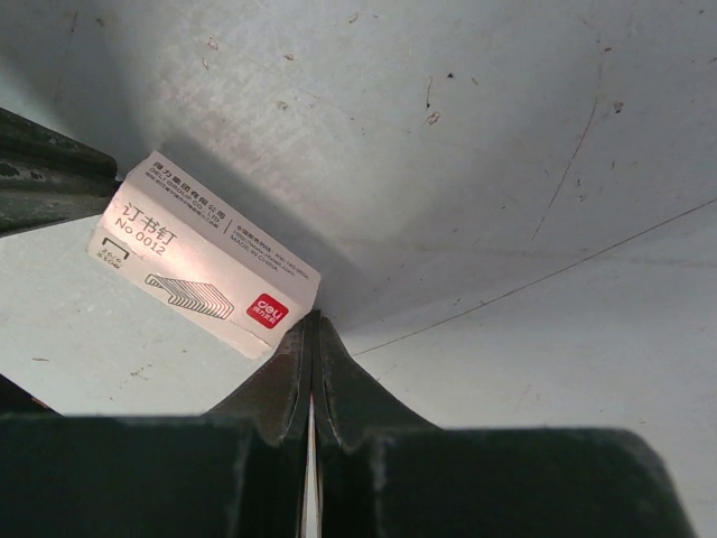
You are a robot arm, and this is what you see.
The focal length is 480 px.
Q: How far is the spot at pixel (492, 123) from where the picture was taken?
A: Approximately 108 millimeters
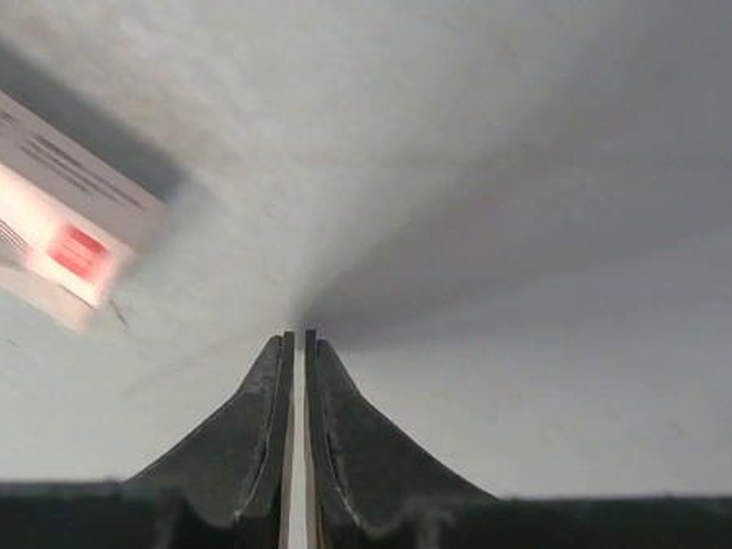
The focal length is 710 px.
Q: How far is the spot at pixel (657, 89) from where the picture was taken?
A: Approximately 115 millimeters
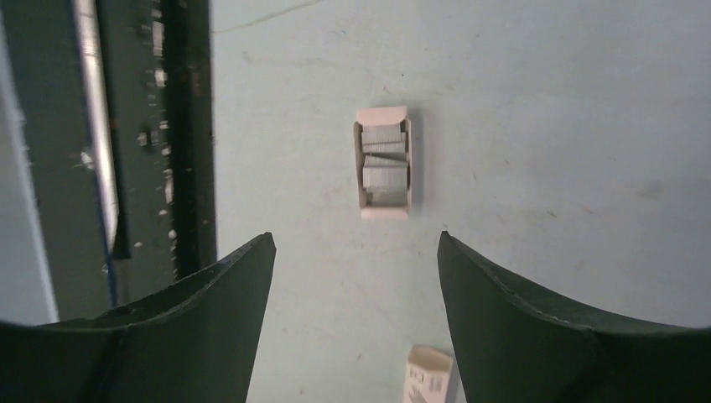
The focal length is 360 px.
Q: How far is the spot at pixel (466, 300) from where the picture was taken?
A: Approximately 112 millimeters
